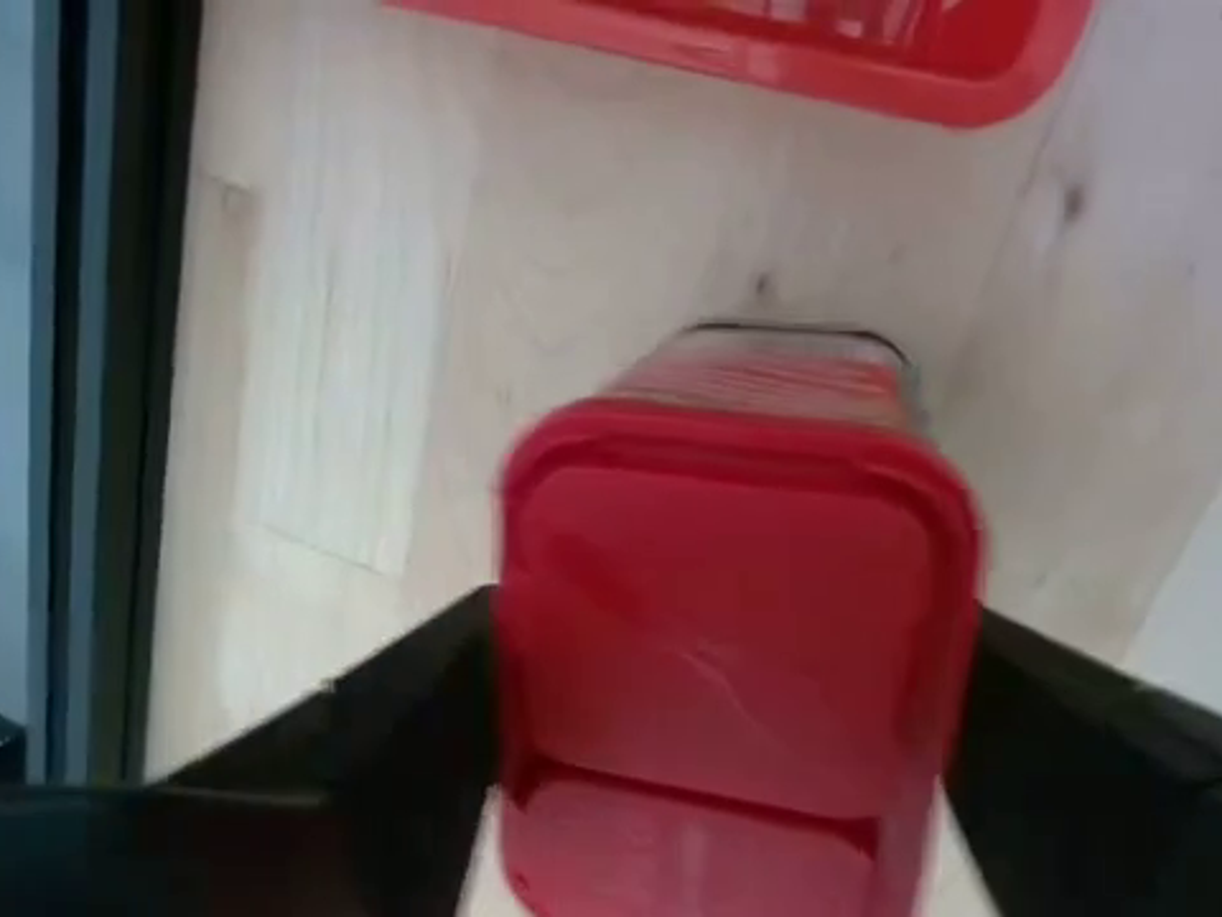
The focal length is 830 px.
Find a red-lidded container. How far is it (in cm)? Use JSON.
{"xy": [737, 599], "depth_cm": 7.5}
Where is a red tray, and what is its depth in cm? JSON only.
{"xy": [948, 62], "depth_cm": 8.2}
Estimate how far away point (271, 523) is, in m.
0.191
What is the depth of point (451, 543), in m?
0.178
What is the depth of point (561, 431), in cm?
7.5
